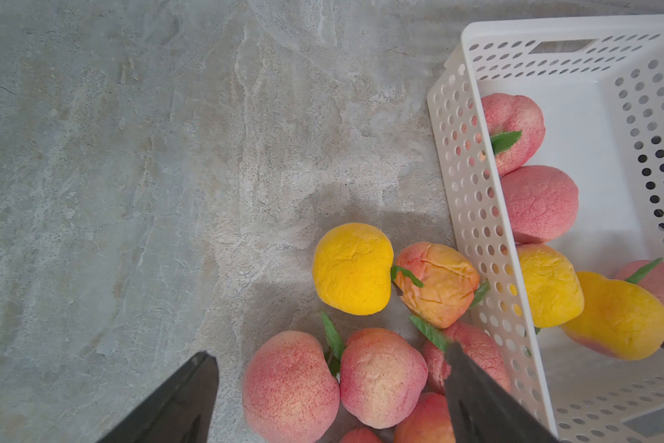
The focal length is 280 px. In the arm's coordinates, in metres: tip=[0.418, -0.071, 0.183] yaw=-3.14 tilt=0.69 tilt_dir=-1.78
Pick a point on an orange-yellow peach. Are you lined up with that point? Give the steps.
Orange-yellow peach: at (438, 264)
Spot straight below the gripper: (303, 297)
Offset right in the picture ≈ 0.107 m
Offset up in the picture ≈ 0.028 m
Picture right, in the arm's axes = (cos(yaw), sin(yaw)) = (cos(-3.14), sin(-3.14)) = (-1.000, -0.002)
Picture up, in the arm's axes = (-sin(yaw), cos(yaw)) = (0.002, -1.000)
Move = offset right · picture right + offset up · picture up = 0.107 · (-1.000, -0.002) + 0.028 · (0.002, -1.000) = (-0.107, -0.028) m
Target = tip + move = (0.418, -0.071) + (-0.107, -0.028) = (0.311, -0.099) m
Length of the move = √((-0.107)² + (-0.028)²) = 0.111 m
Lined up (within 0.02 m)? 0.111 ≥ 0.02, so no
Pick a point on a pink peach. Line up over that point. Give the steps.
Pink peach: at (289, 382)
Spot straight below the gripper: (303, 297)
Offset right in the picture ≈ -0.013 m
Offset up in the picture ≈ -0.044 m
Picture right, in the arm's axes = (cos(yaw), sin(yaw)) = (cos(-3.14), sin(-3.14)) = (-1.000, -0.002)
Picture up, in the arm's axes = (-sin(yaw), cos(yaw)) = (0.002, -1.000)
Move = offset right · picture right + offset up · picture up = -0.013 · (-1.000, -0.002) + (-0.044) · (0.002, -1.000) = (0.013, 0.044) m
Target = tip + move = (0.418, -0.071) + (0.013, 0.044) = (0.431, -0.027) m
Length of the move = √(0.013² + 0.044²) = 0.046 m
Lined up already (within 0.02 m)? 0.046 ≥ 0.02, so no
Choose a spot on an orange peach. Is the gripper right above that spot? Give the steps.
Orange peach: at (480, 349)
Spot straight below the gripper: (303, 297)
Offset right in the picture ≈ 0.137 m
Offset up in the picture ≈ -0.033 m
Picture right, in the arm's axes = (cos(yaw), sin(yaw)) = (cos(-3.14), sin(-3.14)) = (-1.000, -0.002)
Picture up, in the arm's axes = (-sin(yaw), cos(yaw)) = (0.002, -1.000)
Move = offset right · picture right + offset up · picture up = 0.137 · (-1.000, -0.002) + (-0.033) · (0.002, -1.000) = (-0.137, 0.033) m
Target = tip + move = (0.418, -0.071) + (-0.137, 0.033) = (0.281, -0.038) m
Length of the move = √((-0.137)² + 0.033²) = 0.141 m
Lined up (within 0.02 m)? 0.141 ≥ 0.02, so no
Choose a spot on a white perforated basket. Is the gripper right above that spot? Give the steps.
White perforated basket: at (638, 139)
Spot straight below the gripper: (303, 297)
Offset right in the picture ≈ 0.365 m
Offset up in the picture ≈ 0.154 m
Picture right, in the arm's axes = (cos(yaw), sin(yaw)) = (cos(-3.14), sin(-3.14)) = (-1.000, -0.002)
Picture up, in the arm's axes = (-sin(yaw), cos(yaw)) = (0.002, -1.000)
Move = offset right · picture right + offset up · picture up = 0.365 · (-1.000, -0.002) + 0.154 · (0.002, -1.000) = (-0.365, -0.155) m
Target = tip + move = (0.418, -0.071) + (-0.365, -0.155) = (0.053, -0.226) m
Length of the move = √((-0.365)² + (-0.155)²) = 0.397 m
Lined up (within 0.02 m)? 0.397 ≥ 0.02, so no
